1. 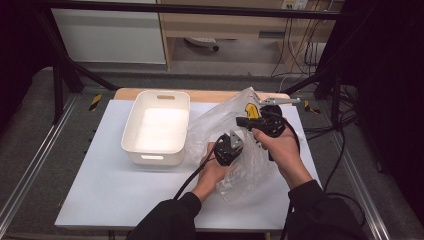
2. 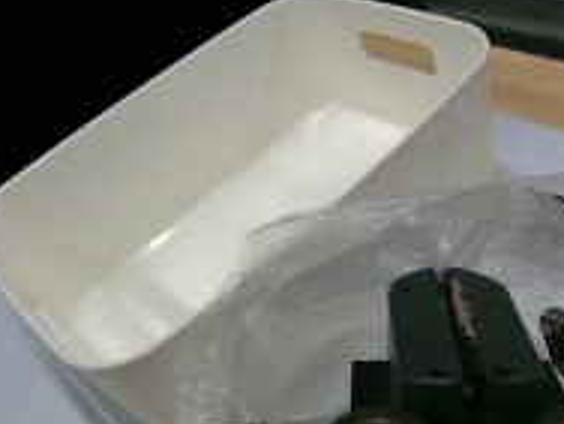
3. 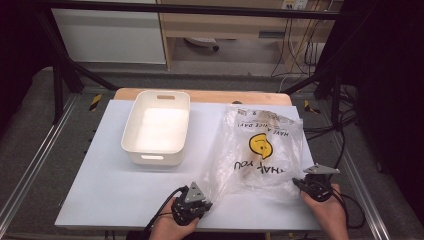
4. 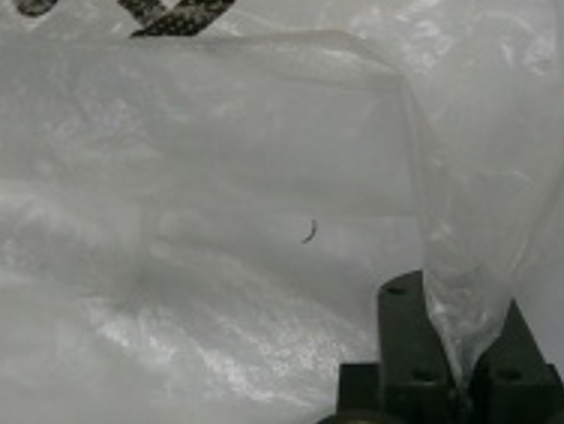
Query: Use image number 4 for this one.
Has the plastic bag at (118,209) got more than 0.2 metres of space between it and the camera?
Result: No
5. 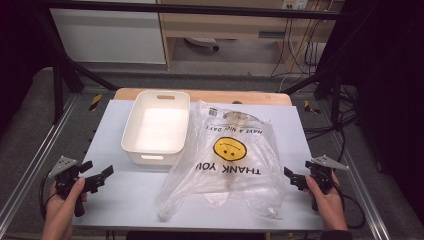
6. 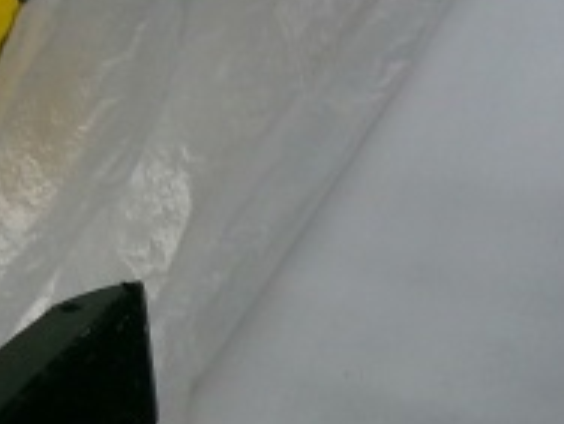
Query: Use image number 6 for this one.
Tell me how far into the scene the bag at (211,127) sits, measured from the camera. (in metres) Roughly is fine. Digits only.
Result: 0.21
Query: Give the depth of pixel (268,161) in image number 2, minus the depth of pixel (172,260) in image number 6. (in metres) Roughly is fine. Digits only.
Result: 0.33
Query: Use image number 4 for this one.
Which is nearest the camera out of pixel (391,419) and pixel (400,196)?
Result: pixel (391,419)
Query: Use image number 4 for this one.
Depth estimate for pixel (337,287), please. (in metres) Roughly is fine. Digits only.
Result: 0.12
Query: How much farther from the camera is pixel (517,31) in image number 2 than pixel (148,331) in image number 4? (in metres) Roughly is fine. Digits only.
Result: 1.52
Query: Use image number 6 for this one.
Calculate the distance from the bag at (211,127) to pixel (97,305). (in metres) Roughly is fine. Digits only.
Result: 0.13
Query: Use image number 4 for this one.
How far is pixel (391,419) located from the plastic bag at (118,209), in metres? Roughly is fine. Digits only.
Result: 0.09
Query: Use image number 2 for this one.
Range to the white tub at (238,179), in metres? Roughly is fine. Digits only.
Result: 0.50
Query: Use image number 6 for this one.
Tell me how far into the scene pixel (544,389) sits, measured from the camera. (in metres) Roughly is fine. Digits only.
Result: 0.13
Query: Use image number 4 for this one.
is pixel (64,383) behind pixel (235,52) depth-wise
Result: No
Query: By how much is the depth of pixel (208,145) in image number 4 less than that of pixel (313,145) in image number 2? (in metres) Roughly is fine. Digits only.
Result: 0.34
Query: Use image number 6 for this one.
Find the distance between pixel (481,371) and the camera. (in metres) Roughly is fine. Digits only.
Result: 0.13
